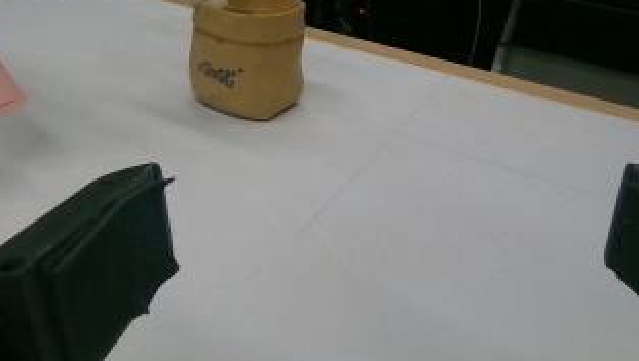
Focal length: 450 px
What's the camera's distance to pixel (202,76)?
12.7 inches
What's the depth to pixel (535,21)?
59.3 inches
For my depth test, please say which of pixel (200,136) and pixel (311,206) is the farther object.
pixel (200,136)
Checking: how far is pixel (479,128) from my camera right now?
13.4 inches
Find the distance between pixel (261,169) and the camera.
10.9 inches
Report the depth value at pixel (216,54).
12.0 inches
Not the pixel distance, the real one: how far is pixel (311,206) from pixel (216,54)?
5.2 inches
